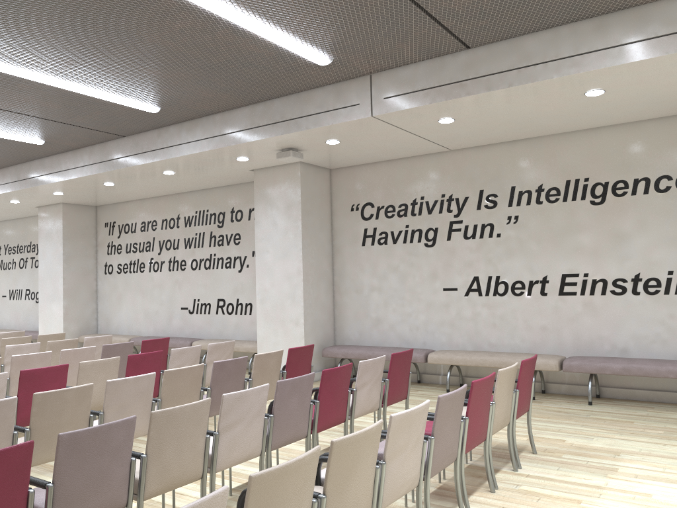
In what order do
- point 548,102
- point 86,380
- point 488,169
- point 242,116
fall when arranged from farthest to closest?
point 488,169
point 242,116
point 548,102
point 86,380

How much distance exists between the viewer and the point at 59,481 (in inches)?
113

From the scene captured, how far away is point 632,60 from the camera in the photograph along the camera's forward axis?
5.32 meters

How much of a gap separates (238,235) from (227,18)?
6.34 m

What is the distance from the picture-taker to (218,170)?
32.5ft

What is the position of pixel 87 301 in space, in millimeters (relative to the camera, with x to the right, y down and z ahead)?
(-5791, 1078, 13532)

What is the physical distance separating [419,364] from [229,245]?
14.7 feet

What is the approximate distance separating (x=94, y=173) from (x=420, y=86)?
20.0 ft

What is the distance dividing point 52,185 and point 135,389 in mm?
7633

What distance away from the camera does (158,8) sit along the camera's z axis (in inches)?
201

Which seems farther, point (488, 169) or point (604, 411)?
point (488, 169)

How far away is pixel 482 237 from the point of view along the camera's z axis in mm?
8538

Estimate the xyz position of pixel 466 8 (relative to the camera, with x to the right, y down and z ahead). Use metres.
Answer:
(1.15, -2.21, 5.26)

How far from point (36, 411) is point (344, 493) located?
245 centimetres

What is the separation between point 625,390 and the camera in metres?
7.39

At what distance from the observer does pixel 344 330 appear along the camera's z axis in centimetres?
986

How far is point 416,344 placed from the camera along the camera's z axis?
9.09 m

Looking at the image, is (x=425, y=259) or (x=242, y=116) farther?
(x=425, y=259)

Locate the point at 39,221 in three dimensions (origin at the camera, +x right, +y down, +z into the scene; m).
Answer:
(-6.94, -0.76, 13.63)

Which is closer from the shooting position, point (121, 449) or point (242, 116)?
point (121, 449)

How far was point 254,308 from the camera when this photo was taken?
11.0 meters

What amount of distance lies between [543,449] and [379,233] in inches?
190

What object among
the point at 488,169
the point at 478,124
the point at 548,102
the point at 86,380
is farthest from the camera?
the point at 488,169
